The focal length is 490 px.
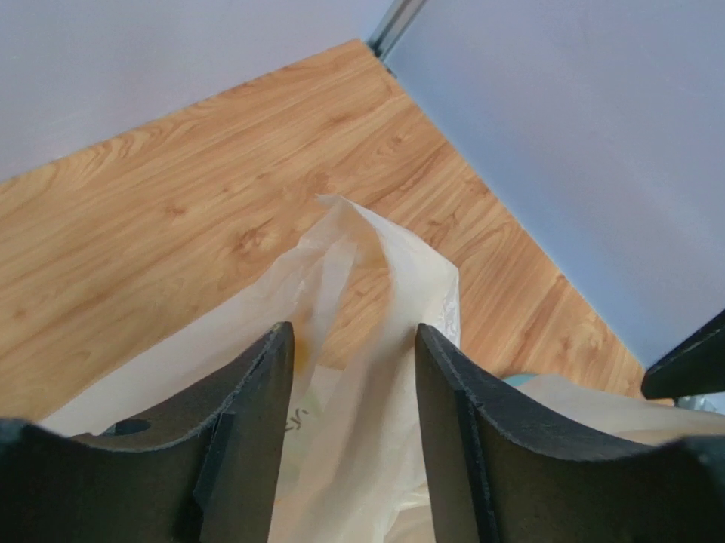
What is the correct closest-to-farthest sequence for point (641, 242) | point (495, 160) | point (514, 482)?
point (514, 482)
point (641, 242)
point (495, 160)

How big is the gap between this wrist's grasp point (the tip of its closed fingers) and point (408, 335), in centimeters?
1.8

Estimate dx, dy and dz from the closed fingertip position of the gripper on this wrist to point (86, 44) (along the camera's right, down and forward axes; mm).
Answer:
(-186, -176, 182)

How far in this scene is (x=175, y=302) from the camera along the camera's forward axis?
1.333 feet

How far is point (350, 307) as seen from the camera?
49.5cm

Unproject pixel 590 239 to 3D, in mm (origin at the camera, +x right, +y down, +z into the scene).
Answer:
(327, -46, 707)

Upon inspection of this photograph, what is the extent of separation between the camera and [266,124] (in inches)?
21.20

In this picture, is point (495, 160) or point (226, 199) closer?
point (226, 199)

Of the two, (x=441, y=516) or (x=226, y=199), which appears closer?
(x=441, y=516)

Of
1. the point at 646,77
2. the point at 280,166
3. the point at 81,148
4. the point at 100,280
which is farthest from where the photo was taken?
the point at 646,77

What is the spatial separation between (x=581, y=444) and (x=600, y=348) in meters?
0.69

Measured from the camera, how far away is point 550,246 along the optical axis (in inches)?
29.34

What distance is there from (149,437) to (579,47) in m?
0.68

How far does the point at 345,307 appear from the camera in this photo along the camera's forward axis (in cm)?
49.3

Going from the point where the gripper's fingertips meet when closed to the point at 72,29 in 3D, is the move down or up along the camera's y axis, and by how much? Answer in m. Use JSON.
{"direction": "up", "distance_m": 0.178}

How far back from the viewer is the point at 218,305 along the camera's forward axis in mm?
425

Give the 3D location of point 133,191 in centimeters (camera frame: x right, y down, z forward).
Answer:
(-20.2, -7.0, 42.7)

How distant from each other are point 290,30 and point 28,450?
0.57m

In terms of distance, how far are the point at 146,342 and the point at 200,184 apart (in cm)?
16.2

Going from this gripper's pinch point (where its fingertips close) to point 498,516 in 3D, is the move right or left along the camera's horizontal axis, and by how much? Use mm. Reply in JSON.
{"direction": "right", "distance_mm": 21}

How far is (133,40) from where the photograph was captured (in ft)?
1.19

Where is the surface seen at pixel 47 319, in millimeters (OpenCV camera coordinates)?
(-231, 35, 352)

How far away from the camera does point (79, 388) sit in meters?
0.34

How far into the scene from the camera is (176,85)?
452 mm

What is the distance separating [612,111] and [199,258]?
527 millimetres

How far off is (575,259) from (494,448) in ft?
2.38

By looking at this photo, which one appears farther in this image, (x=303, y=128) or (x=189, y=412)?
(x=303, y=128)
